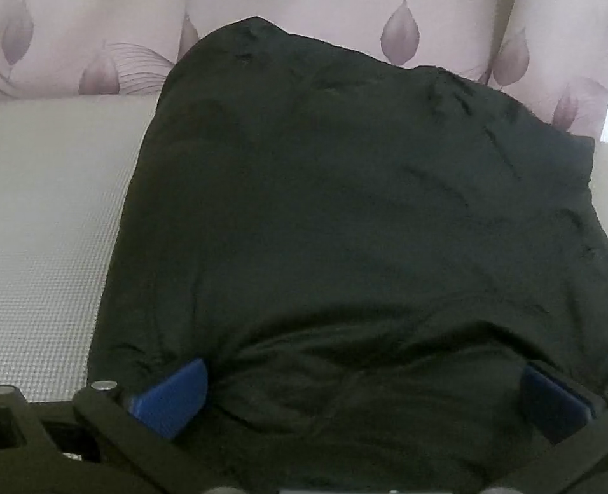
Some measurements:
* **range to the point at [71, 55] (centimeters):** 53.3
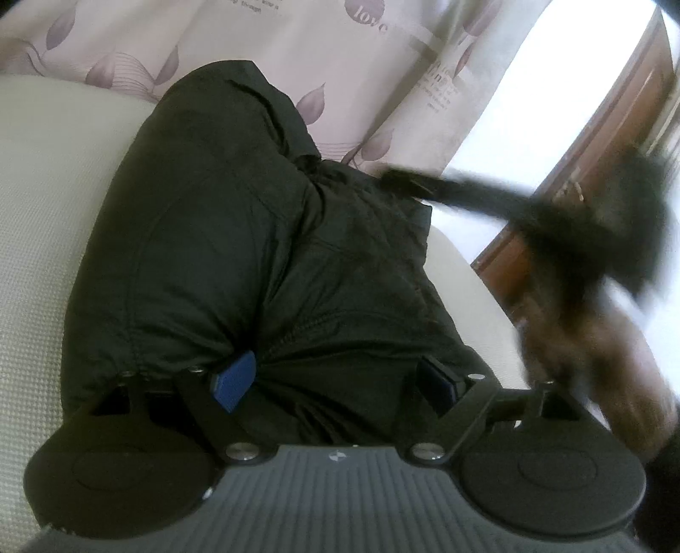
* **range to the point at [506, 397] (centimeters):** 8.1
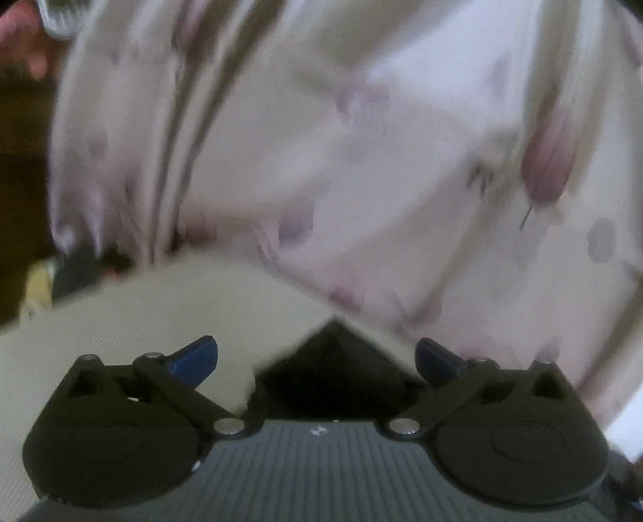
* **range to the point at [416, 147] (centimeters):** 39.8
